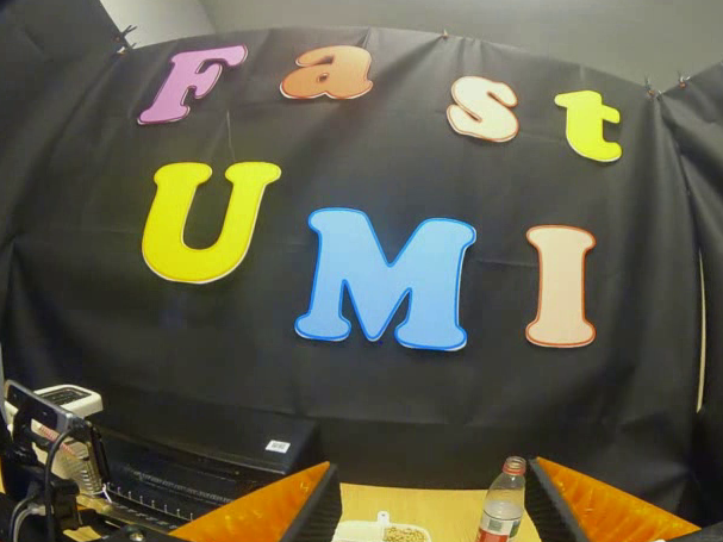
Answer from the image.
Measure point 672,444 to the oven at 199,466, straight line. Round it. about 100 cm
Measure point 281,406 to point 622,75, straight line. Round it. about 152 cm
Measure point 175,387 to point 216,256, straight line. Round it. about 34 cm
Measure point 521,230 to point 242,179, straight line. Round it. about 64 cm
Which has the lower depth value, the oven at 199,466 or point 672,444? the oven at 199,466
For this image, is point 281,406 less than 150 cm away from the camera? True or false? true
